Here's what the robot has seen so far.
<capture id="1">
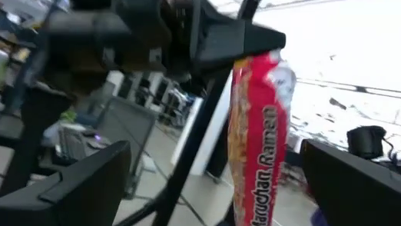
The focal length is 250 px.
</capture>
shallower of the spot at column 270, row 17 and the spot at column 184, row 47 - The spot at column 184, row 47.
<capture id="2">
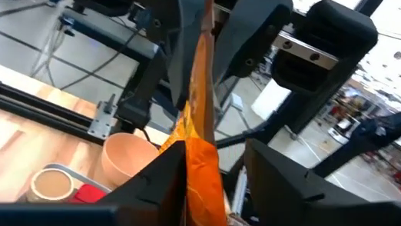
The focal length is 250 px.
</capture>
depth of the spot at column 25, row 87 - 0.65 m.
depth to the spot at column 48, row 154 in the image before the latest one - 0.99 m.
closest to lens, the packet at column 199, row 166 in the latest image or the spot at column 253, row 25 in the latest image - The packet at column 199, row 166 in the latest image.
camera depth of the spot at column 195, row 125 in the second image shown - 0.09 m.
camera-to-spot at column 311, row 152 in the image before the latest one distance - 0.10 m.
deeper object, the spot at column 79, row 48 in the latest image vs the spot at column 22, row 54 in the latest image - The spot at column 79, row 48 in the latest image.
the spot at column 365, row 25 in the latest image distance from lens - 0.14 m.
